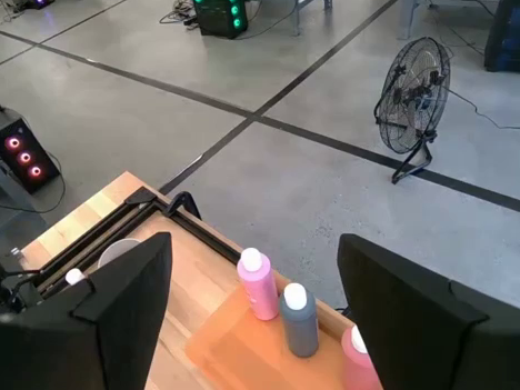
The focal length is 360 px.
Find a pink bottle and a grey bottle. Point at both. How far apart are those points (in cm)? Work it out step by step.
Pink bottle: pixel (255, 272), depth: about 51.8 cm
Grey bottle: pixel (297, 305), depth: about 45.9 cm
Offset across the image: about 5.6 cm
Depth offset = 51.8 - 45.9 = 5.9 cm
Total distance = sqrt(offset across the image^2 + depth offset^2) = sqrt(5.6^2 + 5.9^2) = 8.1 cm
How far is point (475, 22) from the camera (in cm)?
275.2
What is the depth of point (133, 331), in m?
0.07
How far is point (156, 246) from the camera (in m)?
0.09
